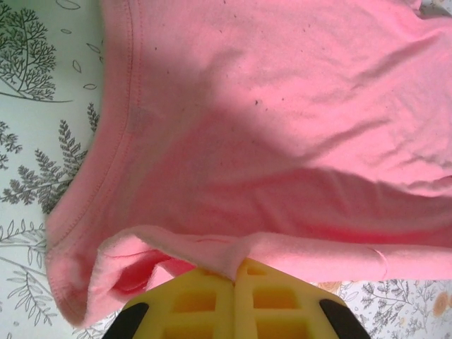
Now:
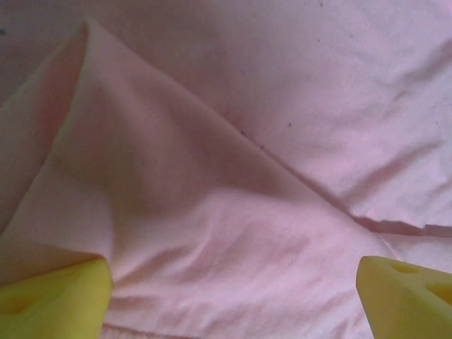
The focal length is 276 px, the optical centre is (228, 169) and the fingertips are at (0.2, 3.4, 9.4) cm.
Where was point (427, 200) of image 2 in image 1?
[379, 160]
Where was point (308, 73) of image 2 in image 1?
[295, 70]
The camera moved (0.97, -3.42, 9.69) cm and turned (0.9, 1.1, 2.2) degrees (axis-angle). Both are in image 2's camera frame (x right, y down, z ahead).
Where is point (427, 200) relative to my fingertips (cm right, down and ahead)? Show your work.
Match in image 1: (379, 160)
Lens distortion: small
Corrected for the turn = (379, 160) rotated by (-0.9, -1.1, -2.2) degrees = (372, 159)
Shift in x = 372 - 427 = -55 px
Pixels from centre = 372 - 228 = 144 px
Depth = (focal length * move right - pixels from centre * move ahead) / shift = (276 * 0.97 - 144 * 9.69) / (-55) = (267.72 - 1395.36) / (-55) = -1127.64 / (-55) = 20.5 cm
Right of the camera: about 15.0 cm
Down from the camera: about 2.3 cm
From the fingertips = (right, down, depth) - fingertips = (15.0, 2.3, 20.5) - (0.2, 3.4, 9.4) = (14.8, -1.1, 11.1) cm
Is that point where the fingertips would close? no
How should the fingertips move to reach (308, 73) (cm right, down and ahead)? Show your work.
Match in image 1: (295, 70)
Lens distortion: small
Corrected for the turn = (295, 70) rotated by (-0.9, -1.1, -2.2) degrees = (285, 73)
Shift in x = 285 - 308 = -23 px
Pixels from centre = 285 - 228 = 57 px
Depth = (focal length * move right - pixels from centre * move ahead) / shift = (276 * 0.97 - 57 * 9.69) / (-23) = (267.72 - 552.33) / (-23) = -284.61 / (-23) = 12.4 cm
Right of the camera = (x - centre x) * depth / focal length = (308 - 228) * 12.4 / 276 = 3.6 cm
Down from the camera = (y - centre y) * depth / focal length = (73 - 169) * 12.4 / 276 = -4.3 cm
From the fingertips = (right, down, depth) - fingertips = (3.6, -4.3, 12.4) - (0.2, 3.4, 9.4) = (3.4, -7.7, 3.0) cm
Is that point where the fingertips would close? no
